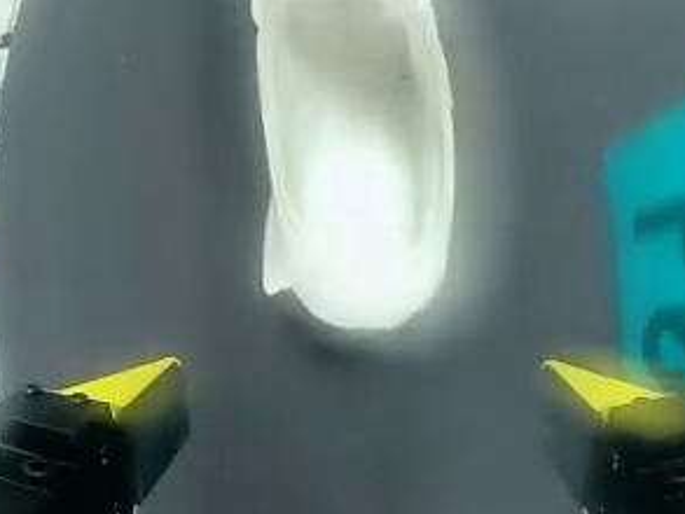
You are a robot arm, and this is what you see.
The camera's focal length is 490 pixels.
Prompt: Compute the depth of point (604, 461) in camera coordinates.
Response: 72 mm

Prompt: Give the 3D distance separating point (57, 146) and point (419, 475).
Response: 294 mm

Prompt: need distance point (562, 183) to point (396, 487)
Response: 210 mm

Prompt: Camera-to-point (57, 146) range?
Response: 268 mm

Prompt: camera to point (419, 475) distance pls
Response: 265 mm

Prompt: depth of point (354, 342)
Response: 270 mm

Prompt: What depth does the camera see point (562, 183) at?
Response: 286 mm

